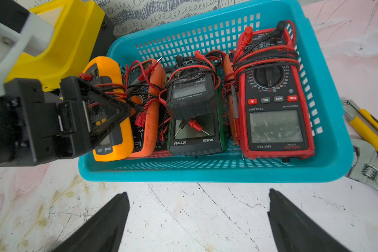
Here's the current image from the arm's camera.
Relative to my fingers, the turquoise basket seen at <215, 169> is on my right.
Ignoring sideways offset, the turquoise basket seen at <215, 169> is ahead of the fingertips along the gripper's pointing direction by 0.069 m.
